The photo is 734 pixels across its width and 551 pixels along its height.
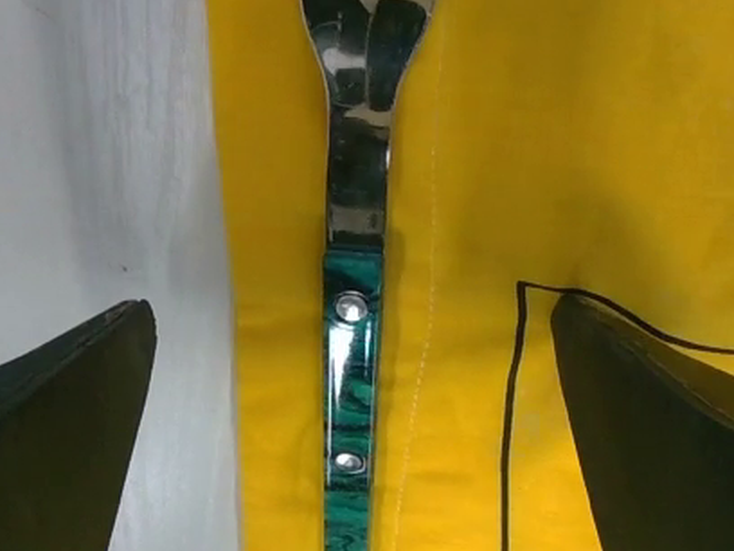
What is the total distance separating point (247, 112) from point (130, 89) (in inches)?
0.91

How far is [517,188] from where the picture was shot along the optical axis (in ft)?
0.443

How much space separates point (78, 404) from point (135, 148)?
2.10 inches

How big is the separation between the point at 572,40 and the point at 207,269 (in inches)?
3.43

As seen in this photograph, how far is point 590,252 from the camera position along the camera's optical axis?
141 millimetres

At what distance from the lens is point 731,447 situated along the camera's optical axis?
3.25 inches

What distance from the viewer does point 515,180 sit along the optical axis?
0.440 ft

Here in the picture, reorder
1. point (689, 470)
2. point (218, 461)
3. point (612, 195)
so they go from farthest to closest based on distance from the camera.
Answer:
point (218, 461)
point (612, 195)
point (689, 470)

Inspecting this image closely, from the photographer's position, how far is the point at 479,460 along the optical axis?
176mm

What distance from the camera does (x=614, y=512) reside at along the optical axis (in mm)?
121

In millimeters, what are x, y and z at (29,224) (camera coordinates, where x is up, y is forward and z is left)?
(11, 151, 74)

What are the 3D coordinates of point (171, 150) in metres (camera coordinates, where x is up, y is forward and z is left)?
(0.025, 0.138, 0.039)

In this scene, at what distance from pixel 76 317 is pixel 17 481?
77 mm

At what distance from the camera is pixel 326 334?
149mm

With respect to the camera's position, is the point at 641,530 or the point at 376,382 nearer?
the point at 641,530

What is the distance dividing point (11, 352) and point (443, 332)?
0.106 m

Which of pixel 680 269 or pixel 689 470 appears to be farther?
pixel 680 269

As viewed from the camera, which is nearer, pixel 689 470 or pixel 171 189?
pixel 689 470

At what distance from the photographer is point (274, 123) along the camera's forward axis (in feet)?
0.433

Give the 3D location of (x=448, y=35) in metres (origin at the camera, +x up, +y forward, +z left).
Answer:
(0.042, 0.120, -0.014)

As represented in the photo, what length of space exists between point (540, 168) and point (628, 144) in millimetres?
16

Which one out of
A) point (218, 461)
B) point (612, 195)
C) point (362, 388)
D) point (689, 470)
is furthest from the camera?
point (218, 461)

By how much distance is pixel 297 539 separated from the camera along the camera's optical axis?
19.8 cm
